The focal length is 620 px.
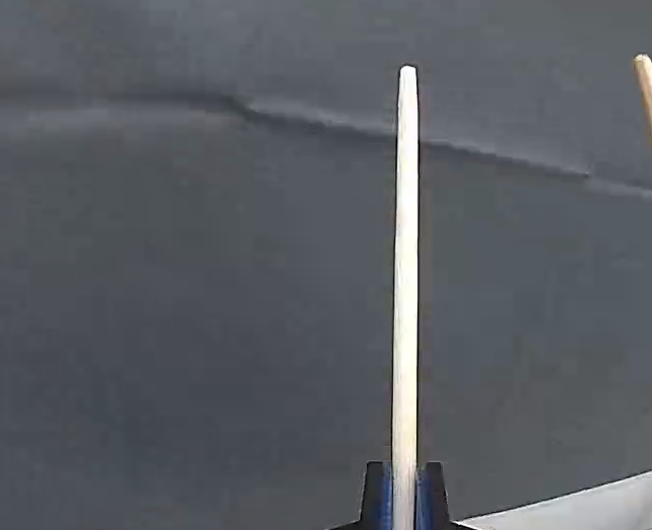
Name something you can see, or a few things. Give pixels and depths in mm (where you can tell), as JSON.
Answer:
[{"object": "pale chopstick", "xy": [407, 298]}, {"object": "grey cloth backdrop", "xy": [95, 125], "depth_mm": 236}]

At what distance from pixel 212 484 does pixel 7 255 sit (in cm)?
18.7

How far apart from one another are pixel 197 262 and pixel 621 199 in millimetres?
262

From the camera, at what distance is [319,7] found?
24.7 cm

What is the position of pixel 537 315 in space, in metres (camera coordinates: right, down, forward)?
(0.136, 0.031, 0.386)

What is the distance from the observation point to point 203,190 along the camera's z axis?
267 millimetres

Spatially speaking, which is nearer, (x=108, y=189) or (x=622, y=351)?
(x=108, y=189)

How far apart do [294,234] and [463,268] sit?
0.10 m

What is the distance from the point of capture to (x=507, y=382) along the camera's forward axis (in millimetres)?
410

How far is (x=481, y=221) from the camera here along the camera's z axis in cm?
33.2

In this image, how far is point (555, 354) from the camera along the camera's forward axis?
16.30 inches

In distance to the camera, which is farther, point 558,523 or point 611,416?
point 558,523

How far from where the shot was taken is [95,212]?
0.25 meters

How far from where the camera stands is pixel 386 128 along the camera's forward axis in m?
0.28

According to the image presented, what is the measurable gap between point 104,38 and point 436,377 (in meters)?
0.27

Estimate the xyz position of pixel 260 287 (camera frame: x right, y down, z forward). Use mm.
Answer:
(-32, 11, 301)

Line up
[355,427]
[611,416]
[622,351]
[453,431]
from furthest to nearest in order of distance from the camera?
1. [611,416]
2. [622,351]
3. [453,431]
4. [355,427]

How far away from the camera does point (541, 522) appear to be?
1.730 ft
